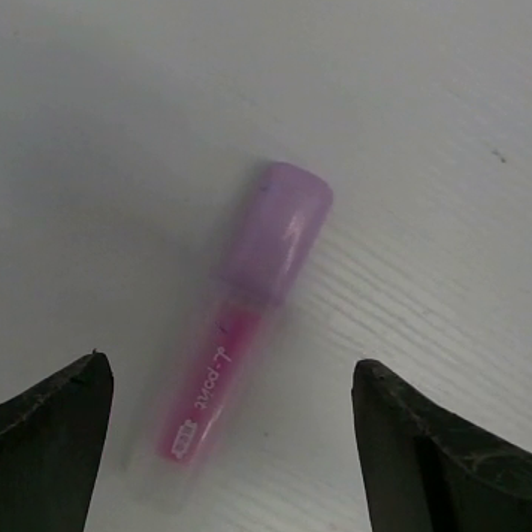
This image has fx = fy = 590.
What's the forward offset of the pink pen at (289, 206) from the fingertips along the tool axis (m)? 0.06 m.
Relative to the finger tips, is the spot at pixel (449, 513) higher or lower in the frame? Lower.
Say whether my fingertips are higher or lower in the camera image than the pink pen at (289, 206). Lower.
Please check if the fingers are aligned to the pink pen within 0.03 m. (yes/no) yes
